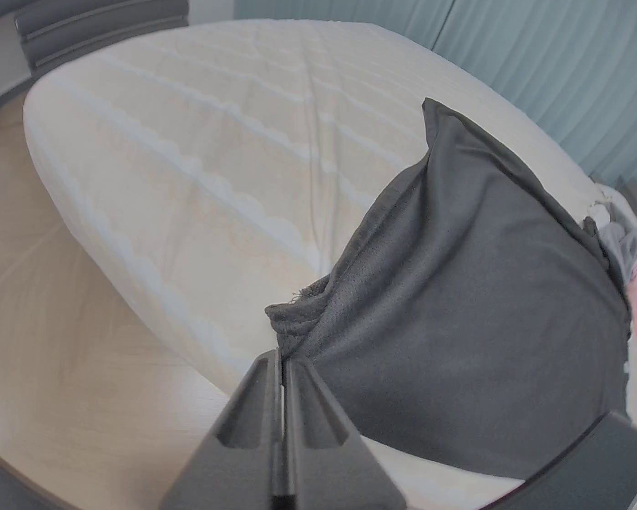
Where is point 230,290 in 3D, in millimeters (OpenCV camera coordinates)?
(-47, 20, 122)

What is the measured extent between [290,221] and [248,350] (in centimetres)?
8.1

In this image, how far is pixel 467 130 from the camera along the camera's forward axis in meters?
0.299

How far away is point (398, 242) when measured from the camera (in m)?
0.154

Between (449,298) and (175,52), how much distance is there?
17.50 inches

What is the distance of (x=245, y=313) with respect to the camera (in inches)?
4.67

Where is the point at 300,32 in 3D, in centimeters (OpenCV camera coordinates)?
(-2.4, -51.6, 41.1)

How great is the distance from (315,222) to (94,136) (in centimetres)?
21.2

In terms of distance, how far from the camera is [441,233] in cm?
16.3

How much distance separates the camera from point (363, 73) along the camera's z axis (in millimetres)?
332

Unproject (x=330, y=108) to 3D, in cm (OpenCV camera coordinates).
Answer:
(1.7, -16.0, 23.2)

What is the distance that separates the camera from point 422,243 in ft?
0.520

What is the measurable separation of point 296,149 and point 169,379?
1.648 feet

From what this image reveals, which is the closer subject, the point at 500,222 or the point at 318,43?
the point at 500,222

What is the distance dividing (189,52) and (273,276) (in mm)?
362

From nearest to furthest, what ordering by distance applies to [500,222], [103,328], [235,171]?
[235,171] < [500,222] < [103,328]

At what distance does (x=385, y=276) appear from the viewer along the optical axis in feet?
0.461

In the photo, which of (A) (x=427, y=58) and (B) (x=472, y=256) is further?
(A) (x=427, y=58)

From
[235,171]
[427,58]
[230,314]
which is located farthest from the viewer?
[427,58]

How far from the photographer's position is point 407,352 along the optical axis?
128 mm

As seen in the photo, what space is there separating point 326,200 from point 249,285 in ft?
0.265

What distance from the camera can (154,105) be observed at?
0.545ft

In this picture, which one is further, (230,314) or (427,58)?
(427,58)
